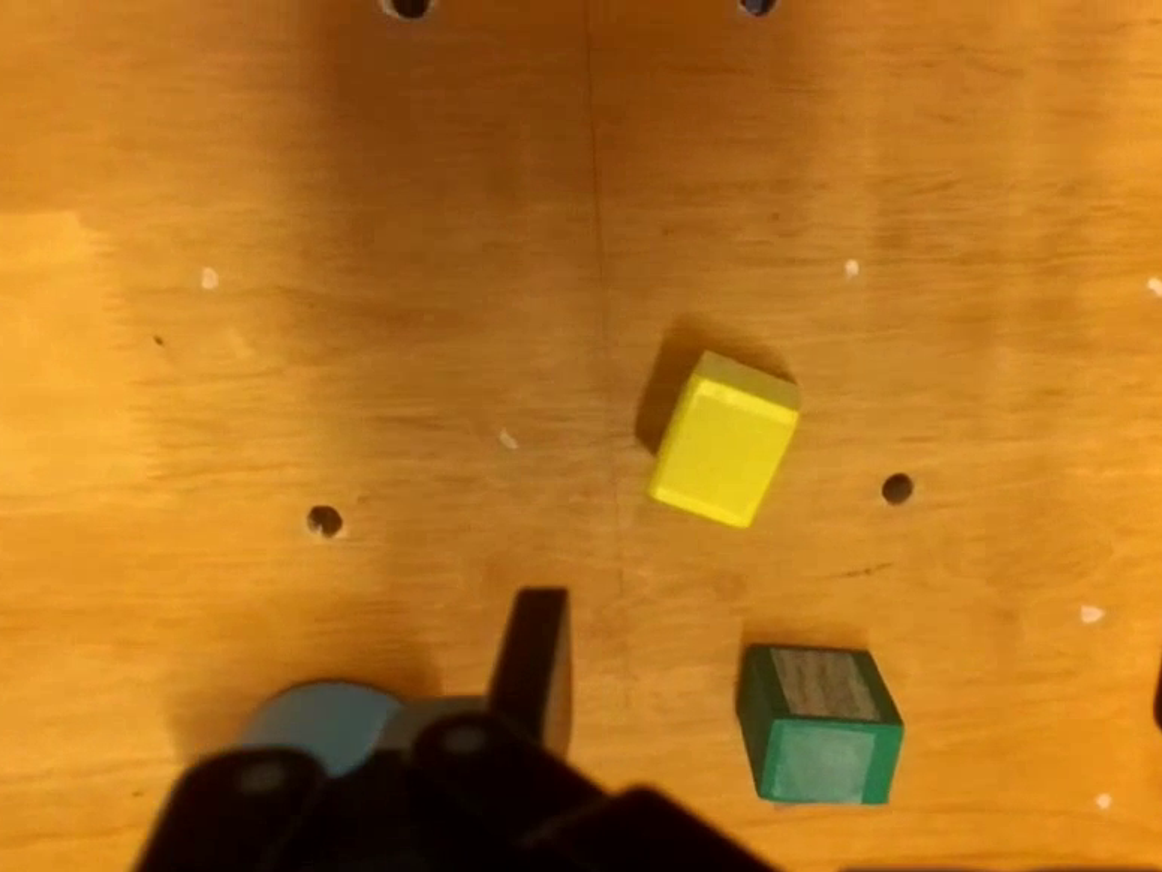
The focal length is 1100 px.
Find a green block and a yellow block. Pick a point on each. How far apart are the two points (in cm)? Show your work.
Green block: at (824, 727), depth ~ 28.0 cm
Yellow block: at (726, 444), depth ~ 26.3 cm
Offset in the image plane ~ 7.5 cm
Depth offset = 28.0 - 26.3 = 1.7 cm
Straight-line distance = sqrt(offset in the image plane**2 + depth offset**2) = sqrt(7.5**2 + 1.7**2) = 7.7 cm
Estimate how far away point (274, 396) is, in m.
0.28
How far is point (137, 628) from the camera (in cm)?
30.6
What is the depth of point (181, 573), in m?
0.30
